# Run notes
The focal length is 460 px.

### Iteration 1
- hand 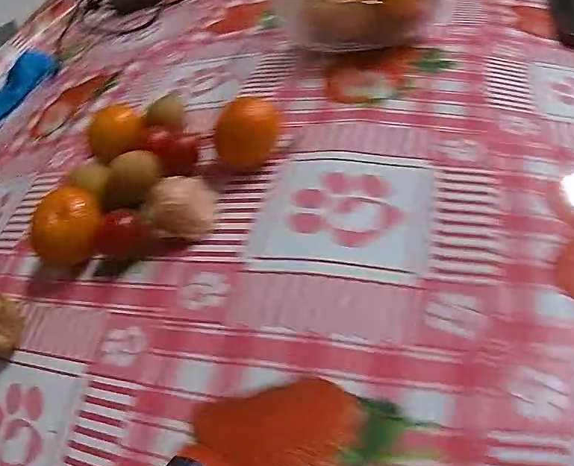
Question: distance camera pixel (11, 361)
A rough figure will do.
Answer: About 19 cm.

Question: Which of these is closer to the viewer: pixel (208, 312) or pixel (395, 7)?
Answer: The nearer one is pixel (208, 312).

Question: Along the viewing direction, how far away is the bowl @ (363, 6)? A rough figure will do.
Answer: Estimated at 25 cm.


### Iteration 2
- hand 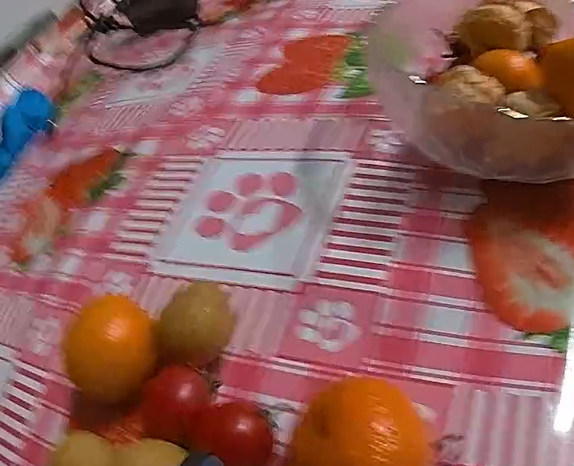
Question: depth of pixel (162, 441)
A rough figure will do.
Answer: The camera is 12 cm from pixel (162, 441).


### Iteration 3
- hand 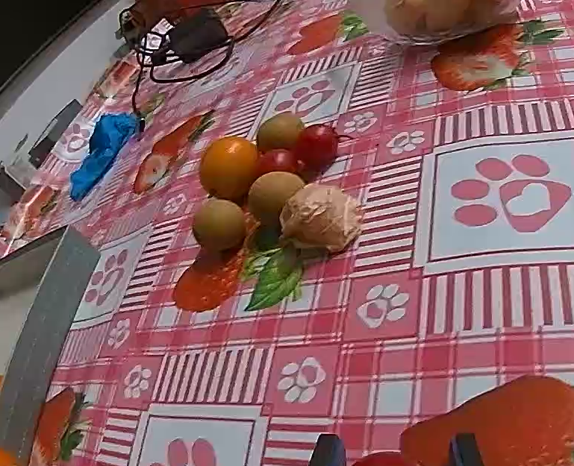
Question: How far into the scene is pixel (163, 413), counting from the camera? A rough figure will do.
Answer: Pixel (163, 413) sits about 19 cm away.

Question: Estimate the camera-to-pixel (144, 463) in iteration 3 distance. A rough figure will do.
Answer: About 18 cm.

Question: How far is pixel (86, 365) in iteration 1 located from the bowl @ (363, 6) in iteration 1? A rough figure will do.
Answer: Estimated: 24 cm.

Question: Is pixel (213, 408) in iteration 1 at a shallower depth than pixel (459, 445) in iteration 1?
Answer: no

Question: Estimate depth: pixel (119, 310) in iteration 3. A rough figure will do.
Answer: Close to 26 cm.

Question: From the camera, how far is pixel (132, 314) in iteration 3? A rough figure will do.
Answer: 25 cm, roughly.

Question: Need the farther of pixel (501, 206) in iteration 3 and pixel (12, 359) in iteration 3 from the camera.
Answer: It would be pixel (12, 359) in iteration 3.

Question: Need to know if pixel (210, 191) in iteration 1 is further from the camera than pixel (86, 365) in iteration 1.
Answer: yes

